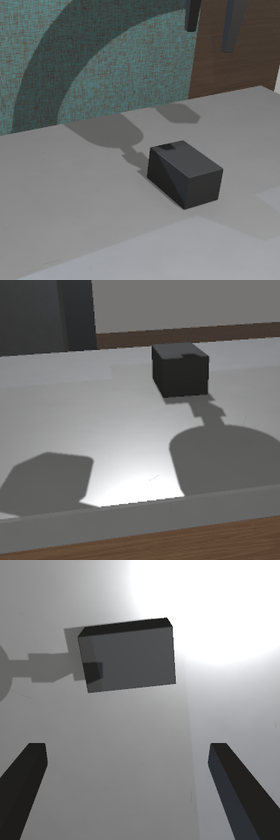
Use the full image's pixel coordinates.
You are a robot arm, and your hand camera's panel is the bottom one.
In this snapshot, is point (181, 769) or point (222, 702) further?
point (181, 769)

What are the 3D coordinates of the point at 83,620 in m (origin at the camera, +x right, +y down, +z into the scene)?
(-0.063, -0.089, 0.335)

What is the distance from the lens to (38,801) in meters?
0.44

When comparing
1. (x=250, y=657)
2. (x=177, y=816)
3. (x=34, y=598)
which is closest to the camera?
(x=34, y=598)

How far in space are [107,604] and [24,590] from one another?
89mm

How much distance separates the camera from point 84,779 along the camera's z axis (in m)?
0.42

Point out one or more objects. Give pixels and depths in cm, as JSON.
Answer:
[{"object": "box", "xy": [128, 655], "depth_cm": 30.0}]

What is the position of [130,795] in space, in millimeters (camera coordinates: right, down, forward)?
(-13, 138, 439)

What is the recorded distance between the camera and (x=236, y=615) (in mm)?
337

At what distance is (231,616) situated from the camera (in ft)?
1.11

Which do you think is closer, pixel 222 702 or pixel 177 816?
pixel 222 702

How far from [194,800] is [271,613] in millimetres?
272

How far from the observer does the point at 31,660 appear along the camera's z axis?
352 mm

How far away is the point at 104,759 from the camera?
412mm

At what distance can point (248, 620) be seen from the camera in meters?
0.34

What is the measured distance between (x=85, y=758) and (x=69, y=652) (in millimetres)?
147

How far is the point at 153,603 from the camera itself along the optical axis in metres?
0.33

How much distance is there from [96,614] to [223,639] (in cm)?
14.6
